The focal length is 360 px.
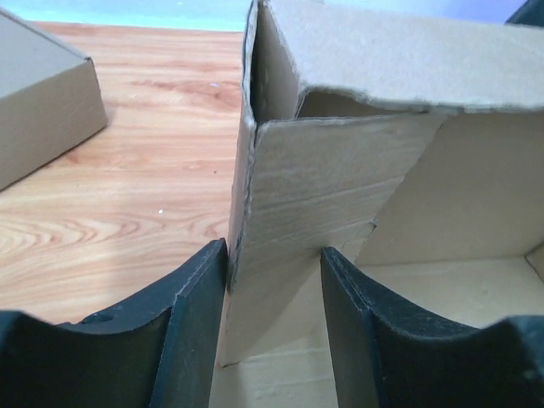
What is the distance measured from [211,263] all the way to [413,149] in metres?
0.072

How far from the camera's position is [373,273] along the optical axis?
0.862ft

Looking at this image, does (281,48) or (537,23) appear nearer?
(281,48)

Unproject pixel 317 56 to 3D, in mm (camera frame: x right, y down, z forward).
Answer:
(11, -36, 88)

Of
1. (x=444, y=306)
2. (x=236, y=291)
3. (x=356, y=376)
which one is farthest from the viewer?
(x=444, y=306)

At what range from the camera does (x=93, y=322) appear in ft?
0.228

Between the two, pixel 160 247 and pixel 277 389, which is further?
pixel 160 247

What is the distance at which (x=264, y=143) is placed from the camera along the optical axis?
0.277ft

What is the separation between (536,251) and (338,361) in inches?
10.32

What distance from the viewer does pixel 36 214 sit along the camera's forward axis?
261 mm

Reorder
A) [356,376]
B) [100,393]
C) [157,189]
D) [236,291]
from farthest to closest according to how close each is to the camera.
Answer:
1. [157,189]
2. [236,291]
3. [356,376]
4. [100,393]

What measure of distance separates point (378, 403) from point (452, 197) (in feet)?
0.530

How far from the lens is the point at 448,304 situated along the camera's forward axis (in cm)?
25.6

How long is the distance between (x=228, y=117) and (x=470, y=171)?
24.6 cm

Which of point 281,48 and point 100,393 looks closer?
point 100,393

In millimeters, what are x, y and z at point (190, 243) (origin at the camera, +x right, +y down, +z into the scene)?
(-60, 28, 265)

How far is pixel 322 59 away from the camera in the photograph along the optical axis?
88 millimetres

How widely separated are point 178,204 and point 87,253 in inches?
2.89

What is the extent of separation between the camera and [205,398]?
0.113 metres

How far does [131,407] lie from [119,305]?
2.8 cm

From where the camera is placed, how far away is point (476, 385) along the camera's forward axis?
4.1cm

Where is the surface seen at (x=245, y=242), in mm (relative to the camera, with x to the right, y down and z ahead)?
(-9, 12, 115)

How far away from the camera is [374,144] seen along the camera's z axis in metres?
0.097
